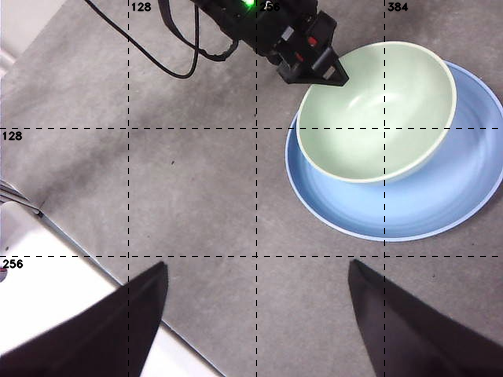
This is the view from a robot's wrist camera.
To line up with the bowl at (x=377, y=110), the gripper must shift right.
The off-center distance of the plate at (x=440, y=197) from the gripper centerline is 16.7 cm right.
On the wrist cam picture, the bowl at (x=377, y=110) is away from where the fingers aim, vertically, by 1.4 cm up.
